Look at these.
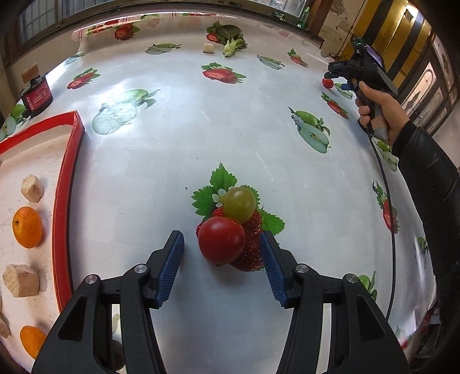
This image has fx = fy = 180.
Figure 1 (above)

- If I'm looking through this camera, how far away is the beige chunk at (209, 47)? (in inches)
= 11.7
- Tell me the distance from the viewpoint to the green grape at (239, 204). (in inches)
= 5.0
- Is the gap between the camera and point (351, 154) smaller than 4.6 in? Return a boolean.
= false
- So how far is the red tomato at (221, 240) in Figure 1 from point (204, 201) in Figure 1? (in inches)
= 1.8
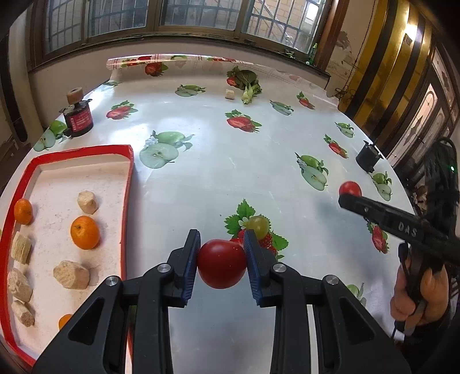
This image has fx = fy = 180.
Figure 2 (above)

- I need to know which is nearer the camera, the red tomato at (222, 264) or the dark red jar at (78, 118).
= red tomato
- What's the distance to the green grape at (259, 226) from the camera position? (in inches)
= 7.3
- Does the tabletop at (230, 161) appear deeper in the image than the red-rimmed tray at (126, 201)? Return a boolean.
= true
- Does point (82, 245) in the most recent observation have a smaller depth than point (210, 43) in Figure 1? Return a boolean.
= true
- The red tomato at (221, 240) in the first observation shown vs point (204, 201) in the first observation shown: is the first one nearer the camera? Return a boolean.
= true
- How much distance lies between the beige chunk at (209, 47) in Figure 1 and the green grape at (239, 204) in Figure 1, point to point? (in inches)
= 14.4
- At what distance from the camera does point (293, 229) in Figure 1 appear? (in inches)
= 5.8
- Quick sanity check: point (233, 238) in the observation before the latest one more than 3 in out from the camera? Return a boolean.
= true
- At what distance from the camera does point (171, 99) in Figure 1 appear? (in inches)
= 7.9
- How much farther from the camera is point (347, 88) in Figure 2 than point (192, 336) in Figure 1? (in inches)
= 36.7
